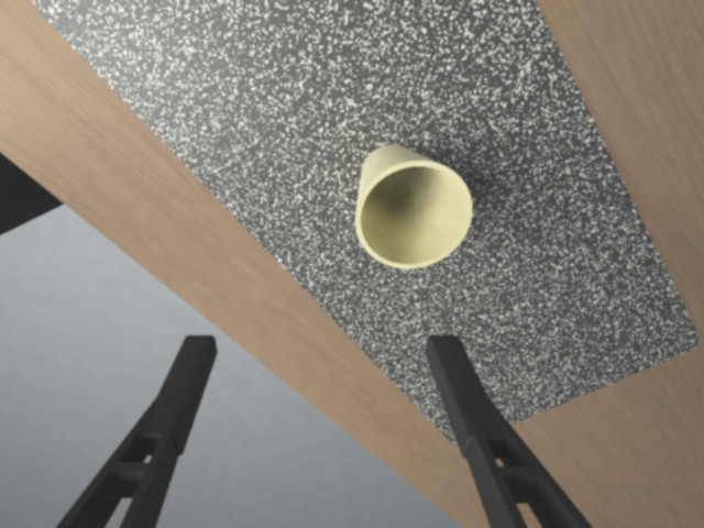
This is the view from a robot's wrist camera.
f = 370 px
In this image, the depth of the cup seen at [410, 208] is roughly 12.5 inches.
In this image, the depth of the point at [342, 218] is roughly 14.1 inches.
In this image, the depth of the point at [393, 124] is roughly 12.6 inches.
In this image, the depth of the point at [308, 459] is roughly 66.8 inches.
